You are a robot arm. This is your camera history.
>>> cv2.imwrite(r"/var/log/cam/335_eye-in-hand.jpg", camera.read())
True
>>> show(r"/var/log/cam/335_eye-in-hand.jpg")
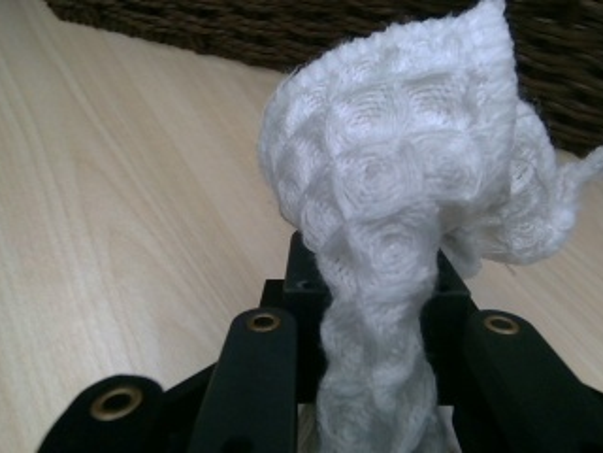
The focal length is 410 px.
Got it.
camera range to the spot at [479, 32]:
7.0 centimeters
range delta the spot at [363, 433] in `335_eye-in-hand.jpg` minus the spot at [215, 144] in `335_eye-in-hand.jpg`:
-11.2 centimeters
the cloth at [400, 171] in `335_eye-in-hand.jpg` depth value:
6.8 centimeters
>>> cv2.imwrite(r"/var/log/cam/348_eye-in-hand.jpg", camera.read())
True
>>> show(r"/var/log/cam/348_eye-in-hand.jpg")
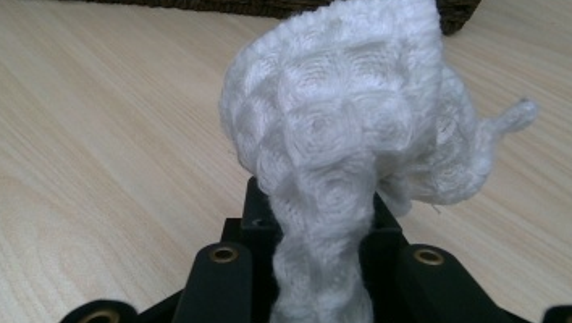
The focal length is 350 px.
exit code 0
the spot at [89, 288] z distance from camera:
13.5 centimeters
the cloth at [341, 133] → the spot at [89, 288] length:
12.5 centimeters
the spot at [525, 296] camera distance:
15.0 centimeters
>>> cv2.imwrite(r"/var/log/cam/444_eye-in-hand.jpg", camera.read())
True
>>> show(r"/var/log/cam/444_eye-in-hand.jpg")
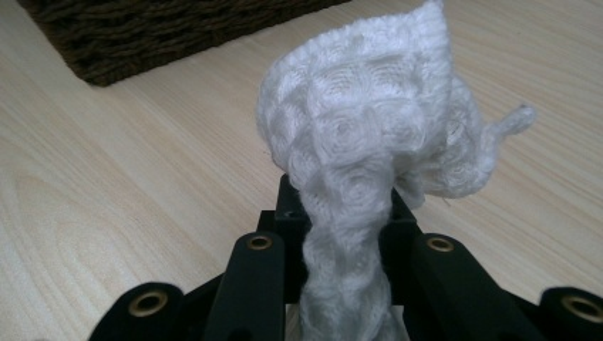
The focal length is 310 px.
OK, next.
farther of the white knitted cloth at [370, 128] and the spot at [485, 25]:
The spot at [485, 25]
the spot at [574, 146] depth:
19.4 centimeters
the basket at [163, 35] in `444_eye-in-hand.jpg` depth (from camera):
18.8 centimeters
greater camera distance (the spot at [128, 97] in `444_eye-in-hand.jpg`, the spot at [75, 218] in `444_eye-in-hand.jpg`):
The spot at [128, 97] in `444_eye-in-hand.jpg`
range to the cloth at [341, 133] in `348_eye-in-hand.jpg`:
6.8 centimeters
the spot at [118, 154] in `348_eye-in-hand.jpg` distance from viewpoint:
16.9 centimeters
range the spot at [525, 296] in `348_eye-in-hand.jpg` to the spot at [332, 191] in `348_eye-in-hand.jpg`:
13.3 centimeters
